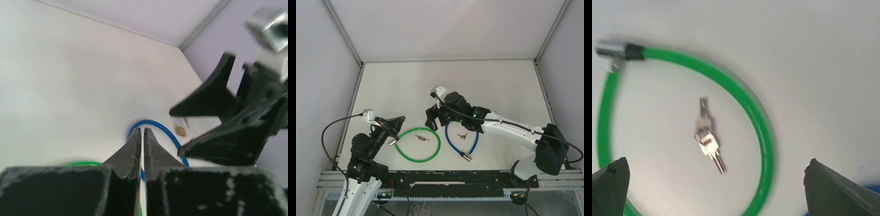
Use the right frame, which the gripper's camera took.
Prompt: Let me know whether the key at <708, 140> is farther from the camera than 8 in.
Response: yes

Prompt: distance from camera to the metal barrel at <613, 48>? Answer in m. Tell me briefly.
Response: The distance between the lens and the metal barrel at <613, 48> is 0.368 m.

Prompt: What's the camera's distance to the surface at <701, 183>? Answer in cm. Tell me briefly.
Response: The z-distance from the camera to the surface at <701, 183> is 32.6 cm.

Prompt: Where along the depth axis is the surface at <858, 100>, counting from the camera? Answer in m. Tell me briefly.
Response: In camera coordinates, the surface at <858, 100> has a depth of 0.313 m.

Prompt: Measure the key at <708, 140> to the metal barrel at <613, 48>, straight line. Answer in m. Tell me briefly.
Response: Straight-line distance, the key at <708, 140> to the metal barrel at <613, 48>: 0.158 m.

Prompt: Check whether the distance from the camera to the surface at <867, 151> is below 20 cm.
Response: no

